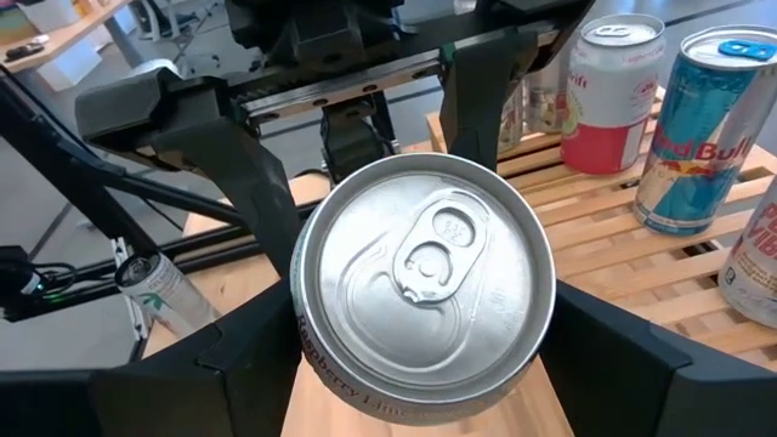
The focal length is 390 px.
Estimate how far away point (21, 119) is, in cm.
44.8
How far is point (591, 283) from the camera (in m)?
0.291
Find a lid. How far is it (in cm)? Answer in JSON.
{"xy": [627, 29], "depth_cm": 29.1}
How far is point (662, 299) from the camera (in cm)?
27.0
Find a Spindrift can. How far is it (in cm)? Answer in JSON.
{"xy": [425, 278], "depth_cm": 8.9}
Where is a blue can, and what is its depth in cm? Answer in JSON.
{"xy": [721, 90], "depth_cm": 21.6}
